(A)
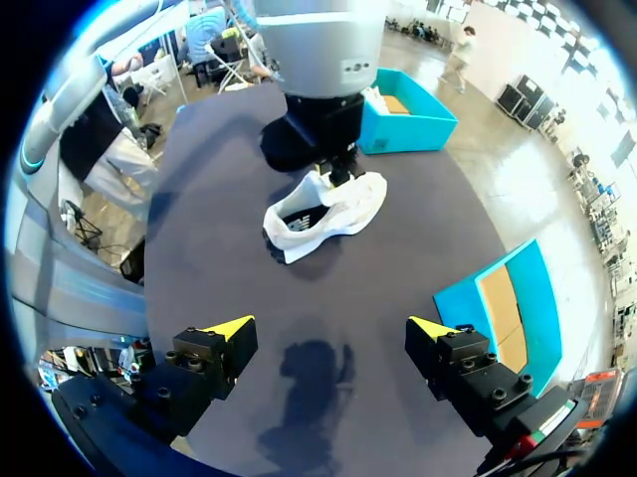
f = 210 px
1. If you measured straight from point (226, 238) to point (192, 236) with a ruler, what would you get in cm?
9.5 cm
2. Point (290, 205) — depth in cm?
38.2 cm
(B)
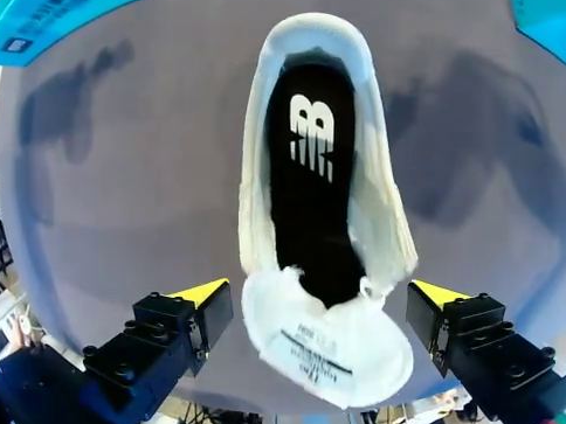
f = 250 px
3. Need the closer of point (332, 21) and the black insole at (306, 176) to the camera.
point (332, 21)
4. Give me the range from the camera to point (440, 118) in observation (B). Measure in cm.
18.1 cm
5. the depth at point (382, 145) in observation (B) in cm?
11.1 cm
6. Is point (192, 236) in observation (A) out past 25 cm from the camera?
yes
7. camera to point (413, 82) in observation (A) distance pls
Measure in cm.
56.8 cm
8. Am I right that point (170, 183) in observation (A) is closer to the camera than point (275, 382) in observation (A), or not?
no
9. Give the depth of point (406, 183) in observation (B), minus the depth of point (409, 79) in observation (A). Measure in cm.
-37.5 cm
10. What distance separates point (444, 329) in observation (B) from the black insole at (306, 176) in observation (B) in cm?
12.9 cm
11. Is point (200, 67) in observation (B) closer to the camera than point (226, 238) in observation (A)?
yes
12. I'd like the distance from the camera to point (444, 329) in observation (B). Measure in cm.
6.9 cm
